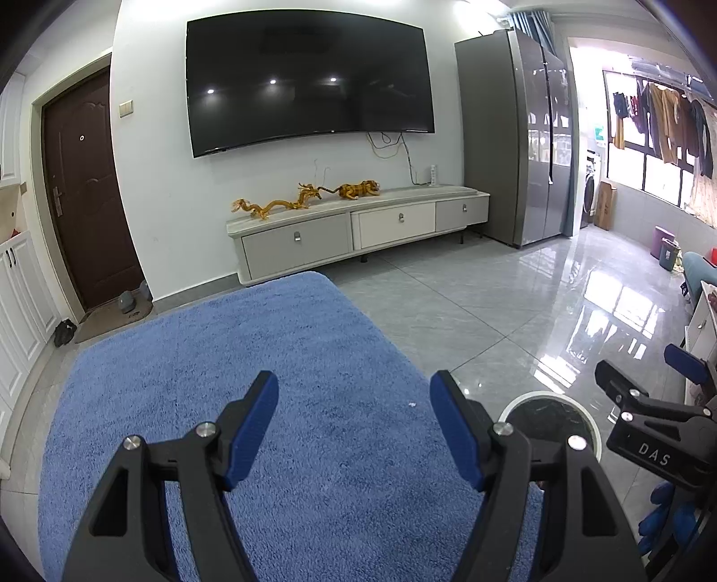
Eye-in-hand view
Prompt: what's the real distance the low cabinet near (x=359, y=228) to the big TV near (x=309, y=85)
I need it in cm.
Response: The distance is about 89.4 cm.

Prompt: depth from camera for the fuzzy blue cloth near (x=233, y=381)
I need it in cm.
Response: The fuzzy blue cloth near (x=233, y=381) sits about 30.5 cm away.

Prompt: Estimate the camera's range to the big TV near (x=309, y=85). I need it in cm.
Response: It's 115.4 cm away.

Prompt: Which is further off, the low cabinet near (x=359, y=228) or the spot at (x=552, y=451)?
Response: The low cabinet near (x=359, y=228) is more distant.

